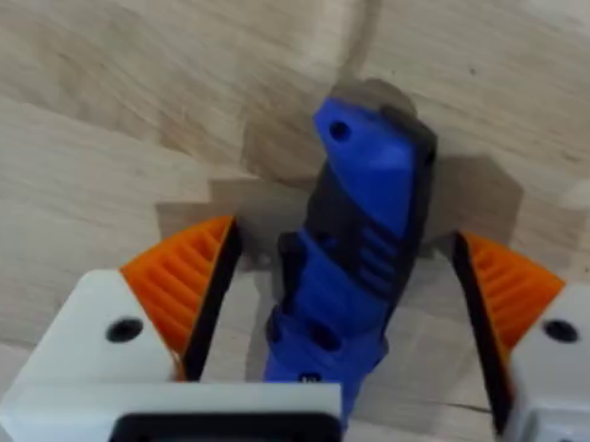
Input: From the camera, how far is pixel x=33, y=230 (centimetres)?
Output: 20.9cm
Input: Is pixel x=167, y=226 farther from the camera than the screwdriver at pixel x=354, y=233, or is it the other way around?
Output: pixel x=167, y=226
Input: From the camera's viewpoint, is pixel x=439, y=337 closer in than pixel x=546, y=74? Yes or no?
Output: no
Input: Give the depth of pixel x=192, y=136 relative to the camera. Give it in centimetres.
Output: 18.5cm
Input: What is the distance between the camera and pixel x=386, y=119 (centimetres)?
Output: 17.7cm
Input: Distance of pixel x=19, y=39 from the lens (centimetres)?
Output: 17.1cm
